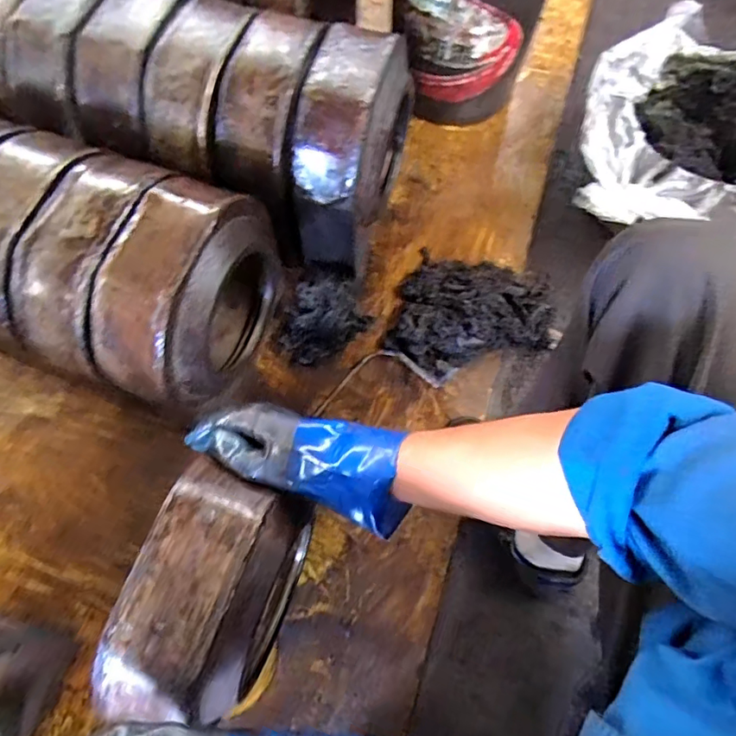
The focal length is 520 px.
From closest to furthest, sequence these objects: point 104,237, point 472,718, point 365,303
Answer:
point 104,237, point 472,718, point 365,303

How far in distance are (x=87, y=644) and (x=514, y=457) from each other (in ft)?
2.223

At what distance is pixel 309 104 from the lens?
64.9cm

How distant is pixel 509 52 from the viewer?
876mm

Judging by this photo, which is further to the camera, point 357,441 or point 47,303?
point 47,303

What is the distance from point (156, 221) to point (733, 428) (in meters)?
0.563

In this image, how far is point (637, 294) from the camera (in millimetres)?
373

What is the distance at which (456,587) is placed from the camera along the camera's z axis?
0.729 metres

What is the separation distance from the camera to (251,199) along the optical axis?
652mm

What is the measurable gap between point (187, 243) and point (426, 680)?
0.632 metres

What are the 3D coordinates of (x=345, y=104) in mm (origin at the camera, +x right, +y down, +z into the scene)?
(-29, -334, 654)

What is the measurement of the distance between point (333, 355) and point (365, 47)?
1.454 ft

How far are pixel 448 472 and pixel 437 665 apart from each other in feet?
1.381

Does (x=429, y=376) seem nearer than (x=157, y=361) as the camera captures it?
No

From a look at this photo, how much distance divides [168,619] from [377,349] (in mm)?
516

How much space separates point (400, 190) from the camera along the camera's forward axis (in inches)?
38.90

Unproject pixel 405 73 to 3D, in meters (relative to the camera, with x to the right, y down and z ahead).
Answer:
(0.053, -0.415, 0.727)

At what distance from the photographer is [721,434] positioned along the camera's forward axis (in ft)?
0.945

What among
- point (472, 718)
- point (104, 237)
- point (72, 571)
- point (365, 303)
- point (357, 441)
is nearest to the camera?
point (357, 441)

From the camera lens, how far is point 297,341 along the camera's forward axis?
32.92 inches

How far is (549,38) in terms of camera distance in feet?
3.694

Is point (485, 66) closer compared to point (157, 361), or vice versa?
point (157, 361)

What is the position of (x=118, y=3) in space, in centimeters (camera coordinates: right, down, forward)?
(-34.5, -50.5, 71.2)
